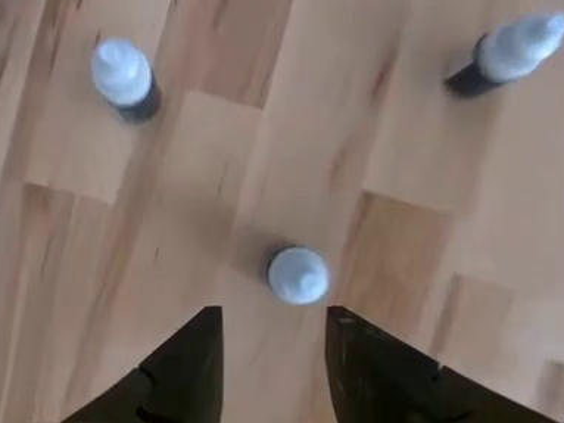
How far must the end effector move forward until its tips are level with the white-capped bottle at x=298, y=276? 1.4 in
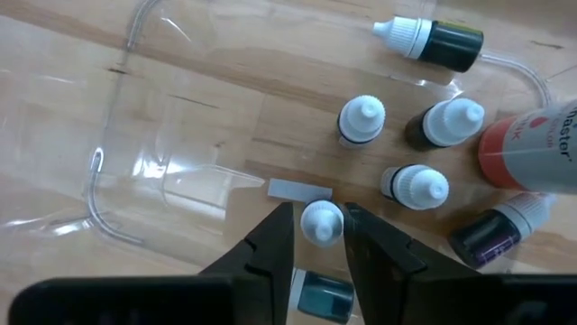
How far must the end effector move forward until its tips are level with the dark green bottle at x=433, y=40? 1.9 in
